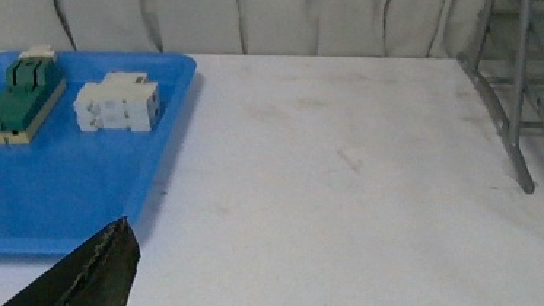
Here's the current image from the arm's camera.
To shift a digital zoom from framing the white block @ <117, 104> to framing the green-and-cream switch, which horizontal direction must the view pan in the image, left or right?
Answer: left
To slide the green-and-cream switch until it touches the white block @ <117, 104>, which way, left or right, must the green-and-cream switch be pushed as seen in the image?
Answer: right
